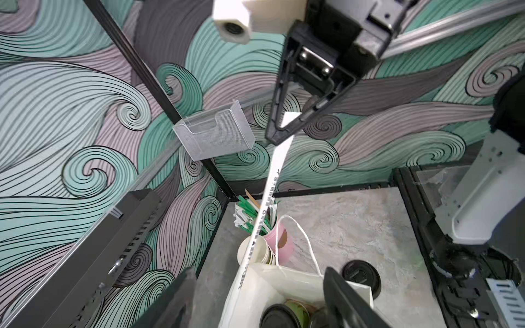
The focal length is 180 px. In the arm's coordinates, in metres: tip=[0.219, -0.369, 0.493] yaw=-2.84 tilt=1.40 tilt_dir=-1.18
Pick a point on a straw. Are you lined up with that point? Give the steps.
Straw: pixel (272, 181)
Where the gripper would land if lowered straight down: below the picture
Error right in the picture ~ 0.006 m
Error up in the picture ~ 0.086 m
Picture right, in the arm's axes = (cos(yaw), sin(yaw)) = (cos(-2.84), sin(-2.84)) = (-0.955, -0.297)
Picture up, in the arm's axes = (-sin(yaw), cos(yaw)) = (0.297, -0.955)
Move = error right * picture right + error up * picture up = 0.006 * (-0.955, -0.297) + 0.086 * (0.297, -0.955) = (0.020, -0.084) m
Target = tip + move = (0.219, -0.369) + (0.020, -0.084) = (0.239, -0.453) m
Length of the move = sqrt(0.020**2 + (-0.084)**2) = 0.086 m
Lined up (within 0.02 m)? 0.086 >= 0.02, so no
